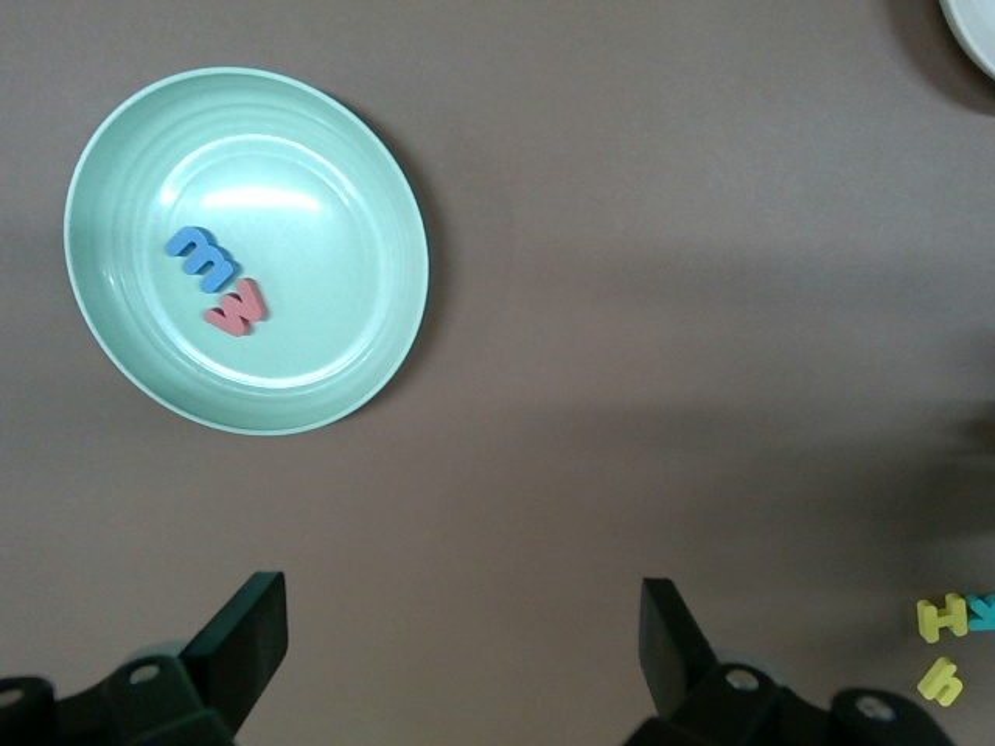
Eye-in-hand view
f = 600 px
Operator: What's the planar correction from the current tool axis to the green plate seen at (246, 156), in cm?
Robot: 13 cm left and 17 cm up.
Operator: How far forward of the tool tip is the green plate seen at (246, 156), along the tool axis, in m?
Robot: 0.19 m.
